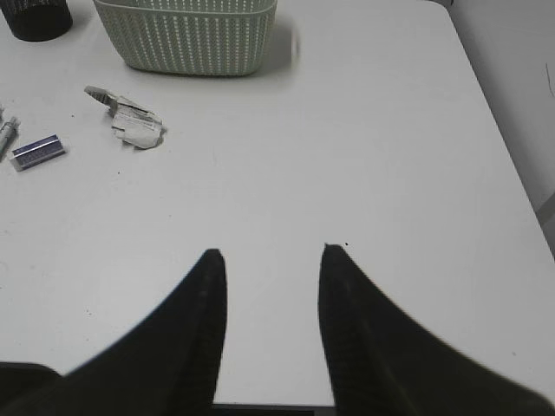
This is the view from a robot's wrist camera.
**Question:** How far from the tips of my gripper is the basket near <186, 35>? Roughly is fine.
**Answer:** 40 cm.

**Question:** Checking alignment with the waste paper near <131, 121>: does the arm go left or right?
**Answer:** Left.

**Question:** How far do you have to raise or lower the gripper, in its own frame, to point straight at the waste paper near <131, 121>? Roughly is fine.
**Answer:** Down 5 cm.

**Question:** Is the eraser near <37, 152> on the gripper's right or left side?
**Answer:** Left.

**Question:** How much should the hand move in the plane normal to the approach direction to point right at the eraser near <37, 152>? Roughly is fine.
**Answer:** Left 22 cm, down 6 cm.

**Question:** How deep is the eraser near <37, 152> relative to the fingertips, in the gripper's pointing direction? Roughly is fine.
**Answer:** 30 cm.

